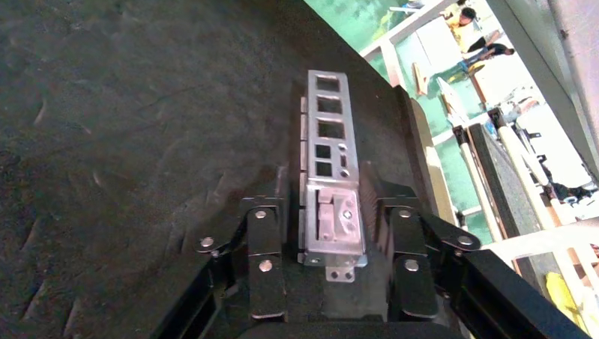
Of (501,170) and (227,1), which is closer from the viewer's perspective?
(227,1)

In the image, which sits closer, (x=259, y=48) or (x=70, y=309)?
(x=70, y=309)

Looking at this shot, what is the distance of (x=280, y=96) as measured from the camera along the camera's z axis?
9.09 inches

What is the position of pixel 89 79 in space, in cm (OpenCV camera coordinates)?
(-8.9, -3.8, 13.9)

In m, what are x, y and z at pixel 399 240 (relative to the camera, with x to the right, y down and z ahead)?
(0.033, 0.024, 0.107)

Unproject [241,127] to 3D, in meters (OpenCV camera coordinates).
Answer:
(-0.034, -0.025, 0.192)

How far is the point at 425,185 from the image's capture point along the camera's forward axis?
35.2 cm

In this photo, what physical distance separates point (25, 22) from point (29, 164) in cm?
5.9

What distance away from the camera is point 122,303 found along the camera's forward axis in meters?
0.12

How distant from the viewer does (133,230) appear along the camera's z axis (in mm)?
129

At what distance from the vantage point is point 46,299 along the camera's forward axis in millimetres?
104

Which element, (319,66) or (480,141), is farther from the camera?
(480,141)

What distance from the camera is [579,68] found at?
0.20 metres

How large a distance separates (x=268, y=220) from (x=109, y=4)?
0.13m

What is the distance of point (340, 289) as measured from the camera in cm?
19.8

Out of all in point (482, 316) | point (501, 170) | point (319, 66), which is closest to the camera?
point (482, 316)

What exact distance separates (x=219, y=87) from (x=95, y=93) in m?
0.07

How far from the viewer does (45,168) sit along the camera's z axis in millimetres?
116

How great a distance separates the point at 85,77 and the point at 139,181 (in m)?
0.05

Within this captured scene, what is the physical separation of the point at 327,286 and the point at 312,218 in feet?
0.19

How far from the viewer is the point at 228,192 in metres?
0.17

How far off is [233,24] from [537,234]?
55.4 cm

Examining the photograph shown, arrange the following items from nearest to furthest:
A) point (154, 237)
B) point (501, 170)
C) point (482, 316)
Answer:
point (482, 316), point (154, 237), point (501, 170)
